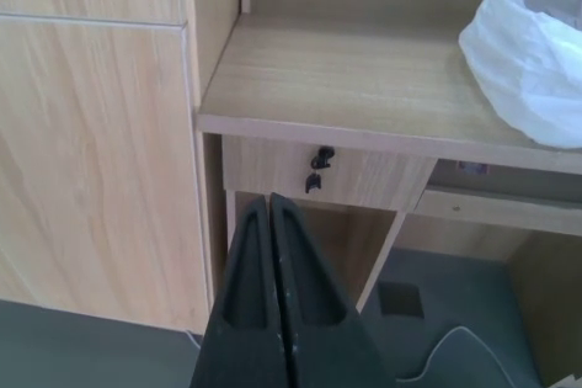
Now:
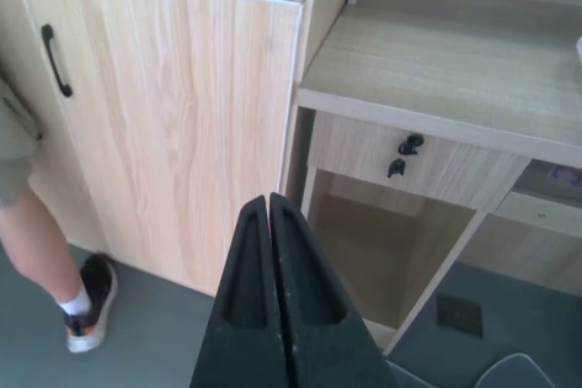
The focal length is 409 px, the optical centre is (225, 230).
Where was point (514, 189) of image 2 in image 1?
[428, 187]
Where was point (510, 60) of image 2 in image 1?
[404, 59]
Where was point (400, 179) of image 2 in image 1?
[319, 192]
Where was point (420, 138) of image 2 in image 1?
[330, 150]
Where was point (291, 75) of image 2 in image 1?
[187, 102]
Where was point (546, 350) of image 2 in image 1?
[481, 319]
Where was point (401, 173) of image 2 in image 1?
[319, 186]
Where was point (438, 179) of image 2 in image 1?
[356, 187]
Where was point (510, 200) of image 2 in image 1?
[425, 198]
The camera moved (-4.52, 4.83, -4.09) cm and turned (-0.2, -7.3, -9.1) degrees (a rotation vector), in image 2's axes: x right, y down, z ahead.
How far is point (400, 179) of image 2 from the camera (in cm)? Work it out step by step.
In image 1: (319, 192)
Lens distortion: small
Corrected for the turn = (319, 192) rotated by (0.2, 7.3, 9.1) degrees = (381, 209)
Parallax in y = 209 - 179 = 30 px
Pixels from centre = 209 - 230 = -21 px
Depth = (focal length * move down - pixels from centre * move ahead) / parallax = (409 * 4.83 - (-21) * (-4.09)) / 30 = (1975.47 - 85.89) / 30 = 1889.58 / 30 = 63.0 cm
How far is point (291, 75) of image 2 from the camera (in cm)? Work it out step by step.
In image 1: (187, 102)
Lens distortion: small
Corrected for the turn = (187, 102) rotated by (0.2, 7.3, 9.1) degrees = (260, 100)
Parallax in x = 260 - 291 = -31 px
Pixels from centre = 260 - 225 = 35 px
Depth = (focal length * move right - pixels from centre * move ahead) / parallax = (409 * (-4.52) - 35 * (-4.09)) / (-31) = (-1848.68 - (-143.15)) / (-31) = -1705.53 / (-31) = 55.0 cm
